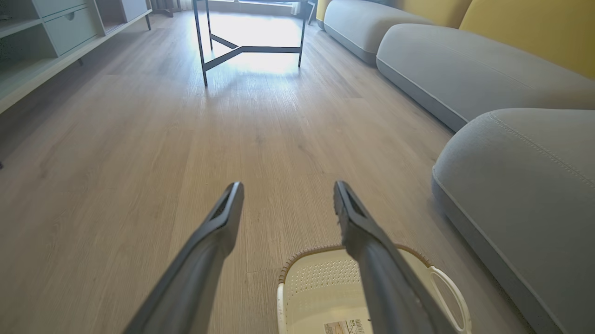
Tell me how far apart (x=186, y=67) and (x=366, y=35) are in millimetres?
1282

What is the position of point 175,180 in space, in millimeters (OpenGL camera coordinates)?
(-387, -67, -736)

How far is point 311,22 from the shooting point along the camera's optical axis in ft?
9.111

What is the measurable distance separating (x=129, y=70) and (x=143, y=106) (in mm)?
511

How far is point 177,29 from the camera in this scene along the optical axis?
207.1 centimetres

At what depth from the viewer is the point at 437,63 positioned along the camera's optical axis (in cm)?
110.5

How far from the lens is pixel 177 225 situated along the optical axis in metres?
0.616

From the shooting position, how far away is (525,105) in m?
0.758

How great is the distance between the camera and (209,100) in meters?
1.147

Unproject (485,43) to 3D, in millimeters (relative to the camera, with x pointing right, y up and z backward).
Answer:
(983, 604, -1123)

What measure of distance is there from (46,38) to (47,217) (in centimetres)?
81.4

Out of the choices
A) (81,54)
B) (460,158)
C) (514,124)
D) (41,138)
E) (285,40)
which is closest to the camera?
(514,124)

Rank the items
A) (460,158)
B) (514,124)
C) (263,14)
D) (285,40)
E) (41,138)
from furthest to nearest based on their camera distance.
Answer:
1. (263,14)
2. (285,40)
3. (41,138)
4. (460,158)
5. (514,124)

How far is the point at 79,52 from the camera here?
105.2cm

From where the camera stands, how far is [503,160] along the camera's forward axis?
1.575 feet

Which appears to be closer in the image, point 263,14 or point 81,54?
point 81,54

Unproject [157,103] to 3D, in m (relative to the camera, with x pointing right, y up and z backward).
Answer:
(-0.663, 0.275, -1.084)

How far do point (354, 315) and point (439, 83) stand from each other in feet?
3.636

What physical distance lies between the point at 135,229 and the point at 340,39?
216.6 cm

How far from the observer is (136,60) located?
1463 mm

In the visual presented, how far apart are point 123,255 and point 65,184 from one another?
36.5 cm

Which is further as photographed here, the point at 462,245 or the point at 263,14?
the point at 263,14

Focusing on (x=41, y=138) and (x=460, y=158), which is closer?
(x=460, y=158)
